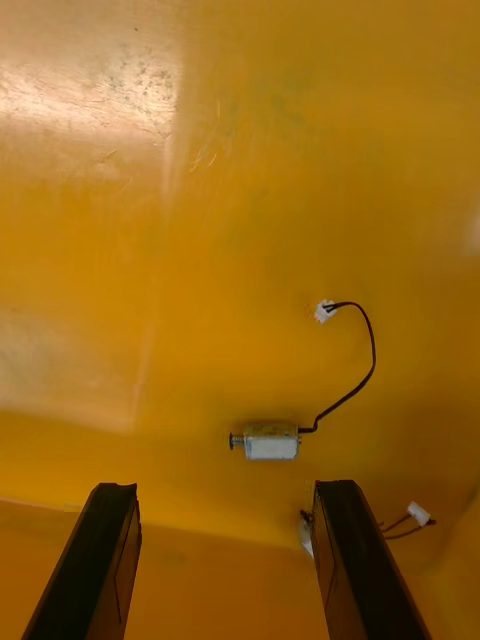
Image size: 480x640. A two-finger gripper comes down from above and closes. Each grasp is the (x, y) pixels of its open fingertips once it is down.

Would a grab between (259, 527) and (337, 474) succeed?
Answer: No

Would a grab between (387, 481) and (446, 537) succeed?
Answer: No

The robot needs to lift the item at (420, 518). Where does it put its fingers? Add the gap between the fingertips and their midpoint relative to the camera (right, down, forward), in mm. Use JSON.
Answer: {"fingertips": [[395, 529], [440, 487]], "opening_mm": 29, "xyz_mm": [84, 89, 174]}

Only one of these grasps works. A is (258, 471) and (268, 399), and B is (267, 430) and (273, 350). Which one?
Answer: A

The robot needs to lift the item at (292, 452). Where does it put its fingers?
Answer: [[271, 468], [272, 402]]

